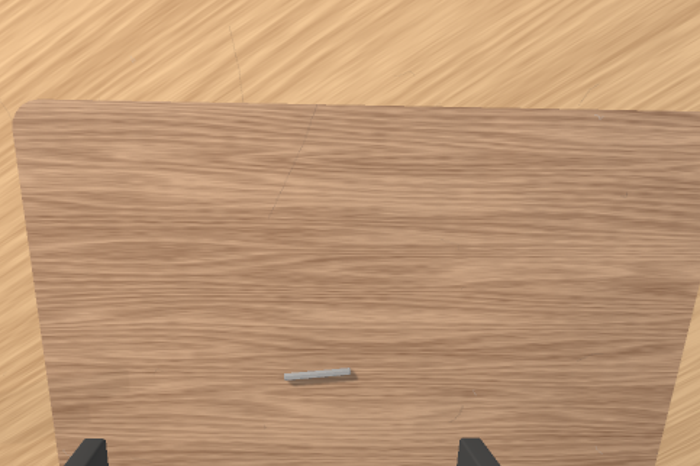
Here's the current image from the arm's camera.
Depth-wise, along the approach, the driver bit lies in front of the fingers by 124 millimetres.
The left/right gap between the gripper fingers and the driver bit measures 16 millimetres to the right.
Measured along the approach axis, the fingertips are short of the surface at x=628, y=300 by 129 millimetres.
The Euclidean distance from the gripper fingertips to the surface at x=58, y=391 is 178 millimetres.
